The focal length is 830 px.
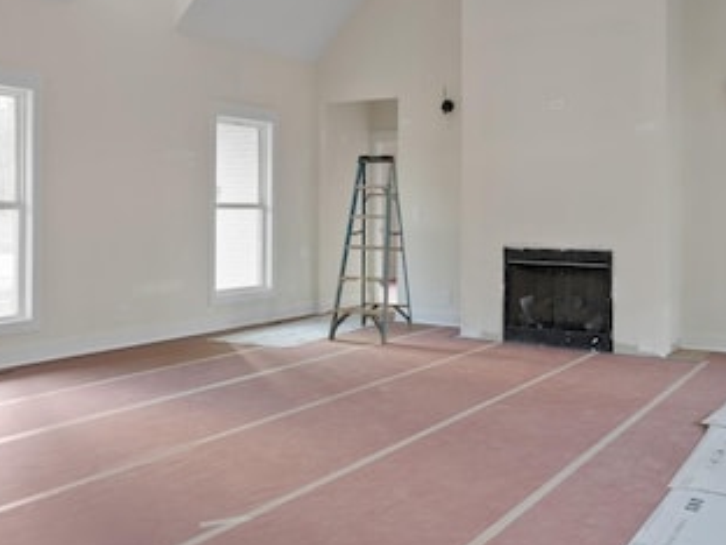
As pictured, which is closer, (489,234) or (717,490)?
(717,490)

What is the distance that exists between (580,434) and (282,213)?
4938 millimetres

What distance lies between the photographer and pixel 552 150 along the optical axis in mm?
7395

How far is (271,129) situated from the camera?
872cm

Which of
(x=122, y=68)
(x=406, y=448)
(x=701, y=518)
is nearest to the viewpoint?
(x=701, y=518)

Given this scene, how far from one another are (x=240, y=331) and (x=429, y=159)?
2634mm

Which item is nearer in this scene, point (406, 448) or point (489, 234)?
point (406, 448)

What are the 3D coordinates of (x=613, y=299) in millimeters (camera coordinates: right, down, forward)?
(2129, 215, 7214)

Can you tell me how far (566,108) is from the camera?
730 cm

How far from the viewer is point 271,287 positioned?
884 centimetres

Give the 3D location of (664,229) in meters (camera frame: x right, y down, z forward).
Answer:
(2.49, -0.37, 6.97)

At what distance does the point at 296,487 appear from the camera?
3760 millimetres

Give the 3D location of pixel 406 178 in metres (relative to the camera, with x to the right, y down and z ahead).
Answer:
(0.46, -1.01, 8.84)

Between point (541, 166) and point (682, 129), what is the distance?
128 cm

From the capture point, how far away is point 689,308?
7525 mm

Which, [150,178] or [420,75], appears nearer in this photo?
[150,178]

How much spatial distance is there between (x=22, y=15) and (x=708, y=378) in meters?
5.80

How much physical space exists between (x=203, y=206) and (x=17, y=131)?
202 centimetres

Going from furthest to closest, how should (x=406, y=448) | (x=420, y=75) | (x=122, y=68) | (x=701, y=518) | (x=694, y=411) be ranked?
1. (x=420, y=75)
2. (x=122, y=68)
3. (x=694, y=411)
4. (x=406, y=448)
5. (x=701, y=518)

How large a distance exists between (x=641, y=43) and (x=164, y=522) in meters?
5.54

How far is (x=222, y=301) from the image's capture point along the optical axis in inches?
323

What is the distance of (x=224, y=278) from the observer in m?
8.40

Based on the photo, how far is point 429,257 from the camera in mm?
8873
